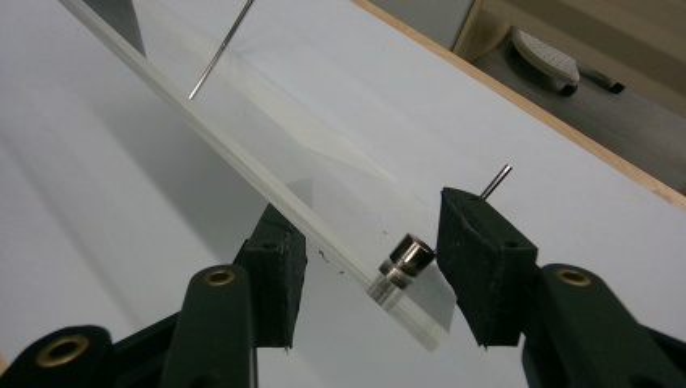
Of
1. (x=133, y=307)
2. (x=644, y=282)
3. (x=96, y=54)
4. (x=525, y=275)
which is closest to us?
(x=525, y=275)

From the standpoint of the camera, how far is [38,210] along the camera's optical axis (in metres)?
0.238

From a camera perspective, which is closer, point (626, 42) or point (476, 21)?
point (626, 42)

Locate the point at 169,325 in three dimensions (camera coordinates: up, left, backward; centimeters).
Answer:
(-2.3, 3.0, -6.1)

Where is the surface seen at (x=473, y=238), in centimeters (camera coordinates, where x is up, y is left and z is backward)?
(-1.0, -3.0, -8.0)

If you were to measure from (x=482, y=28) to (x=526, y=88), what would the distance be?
0.354 m

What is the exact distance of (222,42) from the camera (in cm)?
39.6

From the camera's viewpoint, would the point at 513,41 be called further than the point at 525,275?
Yes

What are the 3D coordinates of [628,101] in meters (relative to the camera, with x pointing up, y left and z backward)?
(0.449, -1.388, -1.692)

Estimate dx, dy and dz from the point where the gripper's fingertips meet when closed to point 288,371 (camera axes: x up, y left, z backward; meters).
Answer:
(-0.097, 0.040, -0.092)

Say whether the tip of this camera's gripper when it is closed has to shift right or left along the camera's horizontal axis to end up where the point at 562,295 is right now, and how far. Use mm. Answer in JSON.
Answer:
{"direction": "right", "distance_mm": 30}

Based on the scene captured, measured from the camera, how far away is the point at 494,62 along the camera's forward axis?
1.703m

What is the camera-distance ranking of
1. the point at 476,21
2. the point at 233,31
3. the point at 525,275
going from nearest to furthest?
the point at 525,275
the point at 233,31
the point at 476,21

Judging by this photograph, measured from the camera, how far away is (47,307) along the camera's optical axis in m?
0.204

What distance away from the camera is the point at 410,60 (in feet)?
1.455

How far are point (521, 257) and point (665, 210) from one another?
409 mm

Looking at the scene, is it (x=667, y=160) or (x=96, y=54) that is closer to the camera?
(x=96, y=54)

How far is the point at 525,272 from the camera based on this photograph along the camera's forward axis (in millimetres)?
70

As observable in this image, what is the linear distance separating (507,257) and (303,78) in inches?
13.74

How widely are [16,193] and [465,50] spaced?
1.607 m

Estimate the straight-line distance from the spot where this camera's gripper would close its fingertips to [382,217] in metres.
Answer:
0.175

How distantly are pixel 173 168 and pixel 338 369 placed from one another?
7.61 inches

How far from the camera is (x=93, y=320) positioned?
203 mm

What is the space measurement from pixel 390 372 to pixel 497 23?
175.7cm

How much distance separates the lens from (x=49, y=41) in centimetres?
34.4

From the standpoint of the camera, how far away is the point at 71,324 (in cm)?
19.9

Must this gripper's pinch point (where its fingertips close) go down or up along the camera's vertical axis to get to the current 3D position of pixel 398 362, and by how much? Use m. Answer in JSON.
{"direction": "down", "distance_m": 0.099}
